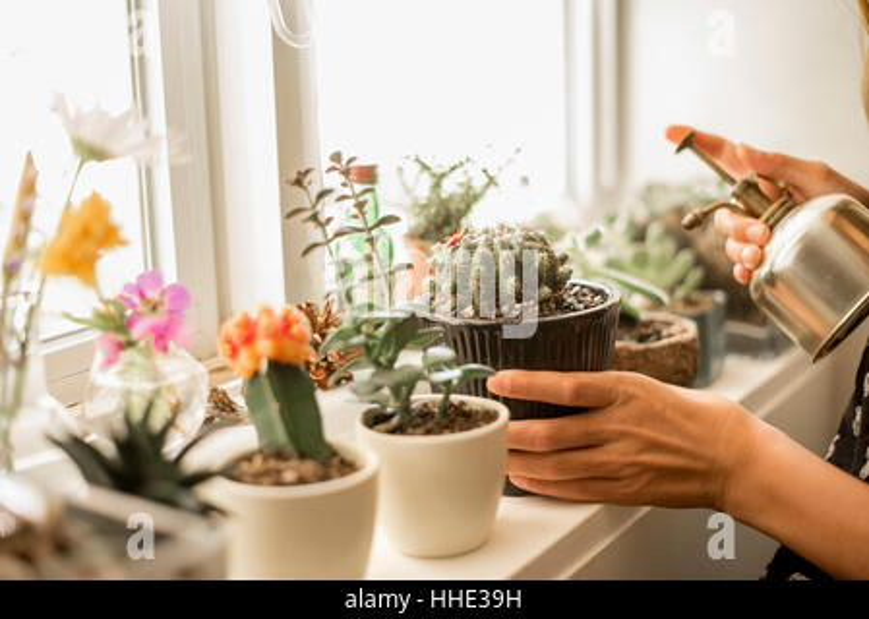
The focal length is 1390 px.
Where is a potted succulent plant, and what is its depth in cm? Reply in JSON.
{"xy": [287, 463], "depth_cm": 81.0}
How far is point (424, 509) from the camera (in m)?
0.88
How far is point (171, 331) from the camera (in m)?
0.87
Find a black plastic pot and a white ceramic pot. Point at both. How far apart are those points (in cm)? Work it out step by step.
Black plastic pot: at (537, 351), depth ≈ 97.8 cm
White ceramic pot: at (293, 517), depth ≈ 78.2 cm
Gap across the image ≈ 17.5 cm
Depth gap = 97.8 - 78.2 = 19.6 cm
Total distance = √(gap across the image² + depth gap²) = √(17.5² + 19.6²) = 26.3 cm
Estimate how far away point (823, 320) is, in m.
1.02
